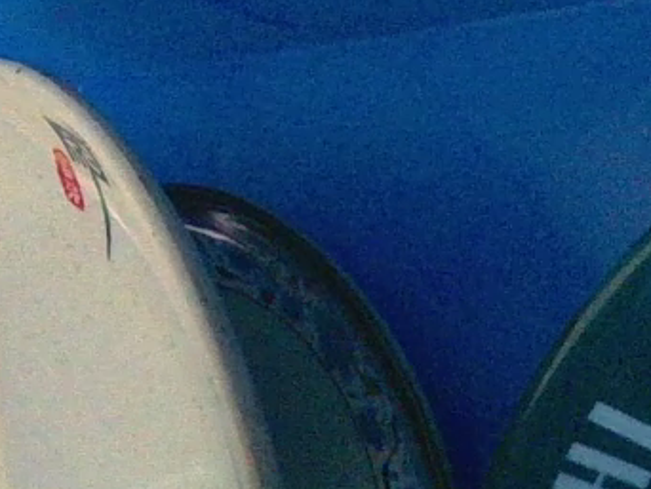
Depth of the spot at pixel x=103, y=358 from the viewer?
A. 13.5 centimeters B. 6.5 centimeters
A
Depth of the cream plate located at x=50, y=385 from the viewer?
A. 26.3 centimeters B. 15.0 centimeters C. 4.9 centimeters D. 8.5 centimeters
B
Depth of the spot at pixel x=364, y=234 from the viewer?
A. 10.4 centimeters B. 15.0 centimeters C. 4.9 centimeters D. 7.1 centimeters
B
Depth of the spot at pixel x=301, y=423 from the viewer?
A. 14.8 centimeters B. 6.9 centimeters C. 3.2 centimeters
A
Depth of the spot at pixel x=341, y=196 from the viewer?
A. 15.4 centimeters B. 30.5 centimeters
A
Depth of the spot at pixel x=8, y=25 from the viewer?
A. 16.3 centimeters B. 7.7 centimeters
A
